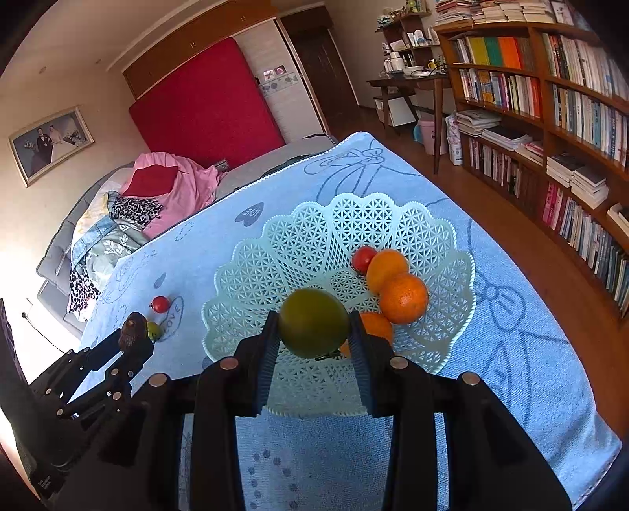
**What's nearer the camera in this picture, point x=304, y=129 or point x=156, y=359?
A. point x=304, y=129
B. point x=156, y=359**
B

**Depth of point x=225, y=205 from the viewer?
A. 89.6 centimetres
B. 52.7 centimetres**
B

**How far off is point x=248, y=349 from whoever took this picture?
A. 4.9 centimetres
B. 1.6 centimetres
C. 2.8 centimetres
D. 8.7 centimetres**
D

